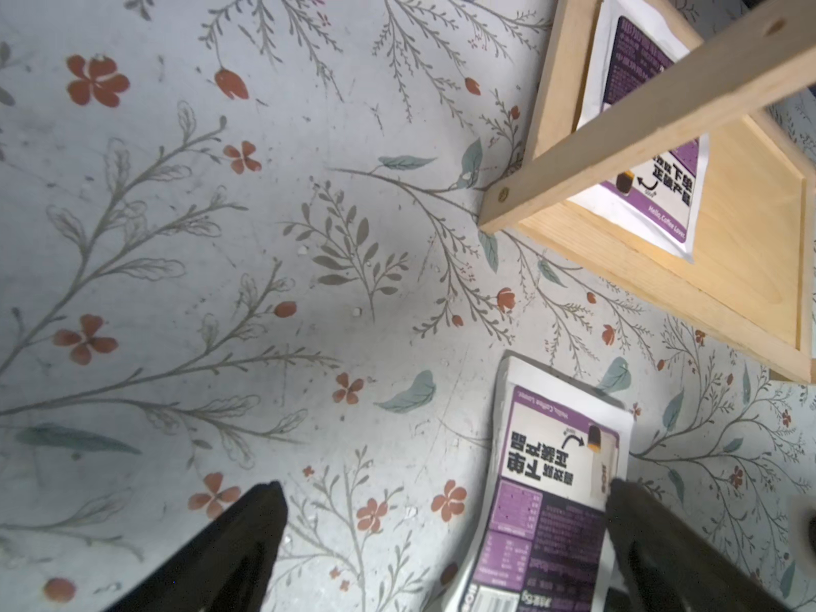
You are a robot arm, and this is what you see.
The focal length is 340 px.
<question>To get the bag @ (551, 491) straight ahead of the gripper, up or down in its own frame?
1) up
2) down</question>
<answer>2</answer>
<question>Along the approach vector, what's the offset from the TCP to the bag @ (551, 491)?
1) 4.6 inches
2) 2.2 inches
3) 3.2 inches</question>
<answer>2</answer>
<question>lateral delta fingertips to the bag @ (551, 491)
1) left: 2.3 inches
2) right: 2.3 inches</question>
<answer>2</answer>
